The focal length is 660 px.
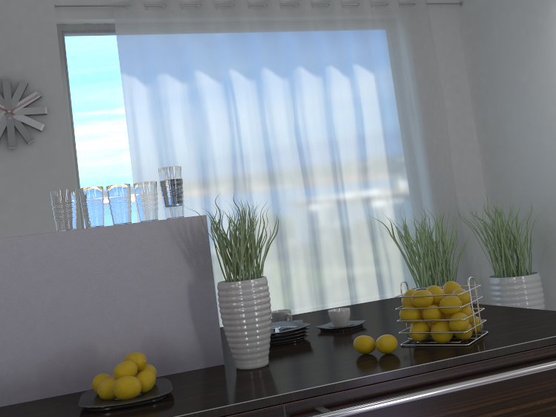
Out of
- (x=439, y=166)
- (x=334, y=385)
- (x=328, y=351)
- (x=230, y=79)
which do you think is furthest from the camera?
(x=439, y=166)

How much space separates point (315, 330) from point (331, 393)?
2.72ft

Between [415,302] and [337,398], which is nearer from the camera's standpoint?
[337,398]

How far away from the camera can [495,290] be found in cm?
529

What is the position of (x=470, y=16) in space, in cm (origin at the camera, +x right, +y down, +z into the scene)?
(173, -172, 595)

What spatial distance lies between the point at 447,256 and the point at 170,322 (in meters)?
3.60

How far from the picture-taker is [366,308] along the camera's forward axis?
2.85 meters

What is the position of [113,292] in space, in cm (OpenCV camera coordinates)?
(-47, 24, 187)

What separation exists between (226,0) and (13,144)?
2078 millimetres

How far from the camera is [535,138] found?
542cm

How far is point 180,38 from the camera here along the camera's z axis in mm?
5030

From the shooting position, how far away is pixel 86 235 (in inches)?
73.1

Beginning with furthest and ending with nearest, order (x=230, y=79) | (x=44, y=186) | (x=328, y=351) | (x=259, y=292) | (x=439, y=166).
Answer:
1. (x=439, y=166)
2. (x=230, y=79)
3. (x=44, y=186)
4. (x=328, y=351)
5. (x=259, y=292)

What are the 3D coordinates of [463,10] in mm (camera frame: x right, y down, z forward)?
(1688, -1810, 6032)

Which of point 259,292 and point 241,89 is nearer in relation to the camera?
point 259,292

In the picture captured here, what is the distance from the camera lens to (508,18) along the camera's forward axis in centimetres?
553

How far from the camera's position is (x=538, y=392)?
5.86 ft

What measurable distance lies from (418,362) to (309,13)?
425 centimetres

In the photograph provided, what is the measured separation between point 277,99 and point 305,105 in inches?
10.2

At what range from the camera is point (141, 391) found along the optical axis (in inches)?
64.6

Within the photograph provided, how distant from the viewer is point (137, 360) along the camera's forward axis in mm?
1681

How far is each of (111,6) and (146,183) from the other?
339cm

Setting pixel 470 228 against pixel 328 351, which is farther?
pixel 470 228
